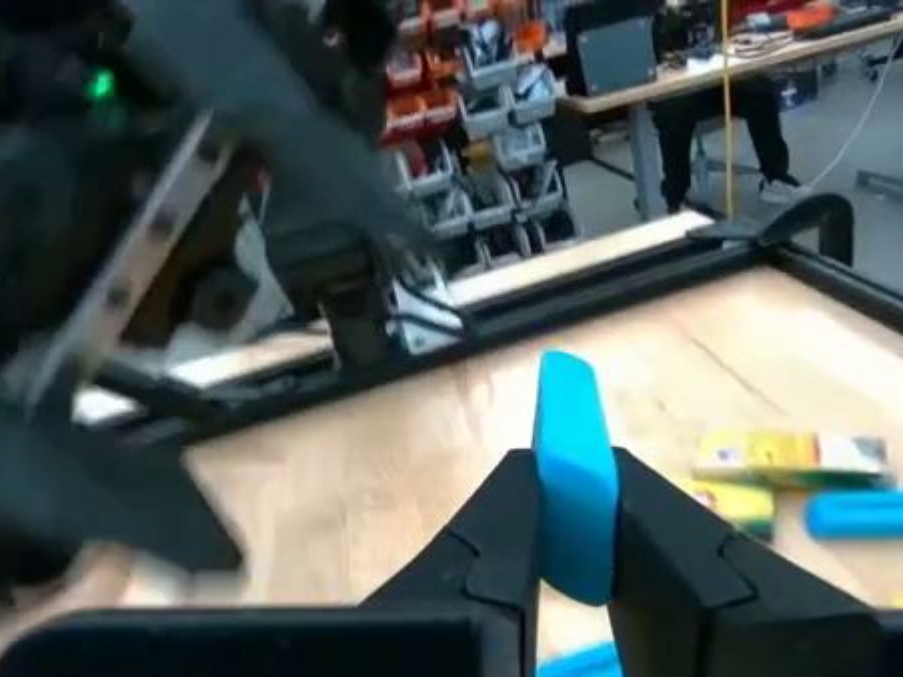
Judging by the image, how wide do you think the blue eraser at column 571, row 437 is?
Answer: 1.0 cm
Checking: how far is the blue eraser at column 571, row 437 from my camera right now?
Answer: 9.8 cm
